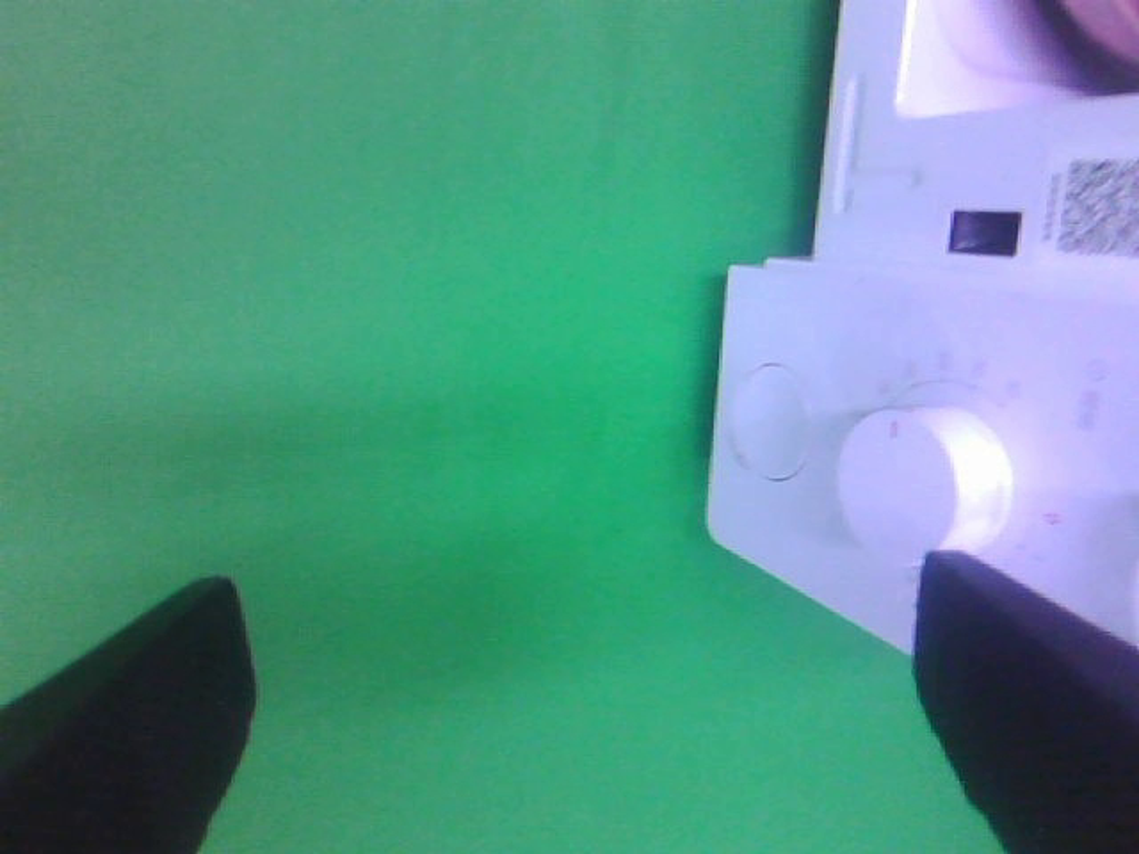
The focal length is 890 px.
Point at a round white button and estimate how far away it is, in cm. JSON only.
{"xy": [775, 422], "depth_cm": 25.4}
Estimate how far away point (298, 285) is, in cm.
22.8
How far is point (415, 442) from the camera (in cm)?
25.3
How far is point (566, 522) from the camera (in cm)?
28.3
